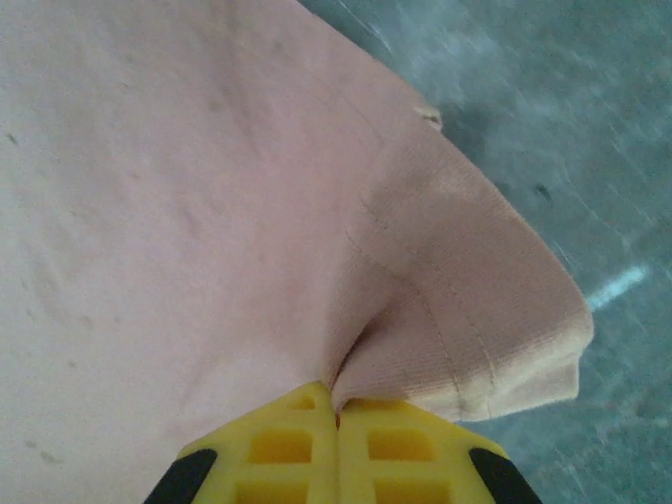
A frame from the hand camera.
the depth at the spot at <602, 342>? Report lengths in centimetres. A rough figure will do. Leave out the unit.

18

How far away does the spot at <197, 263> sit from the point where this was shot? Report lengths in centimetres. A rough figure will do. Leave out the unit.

21

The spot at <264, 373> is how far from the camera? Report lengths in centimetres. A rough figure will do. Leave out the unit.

22

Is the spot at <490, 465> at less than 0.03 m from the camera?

no

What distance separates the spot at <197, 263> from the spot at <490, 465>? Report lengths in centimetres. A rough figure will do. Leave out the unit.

18

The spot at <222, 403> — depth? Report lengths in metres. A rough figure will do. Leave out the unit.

0.24

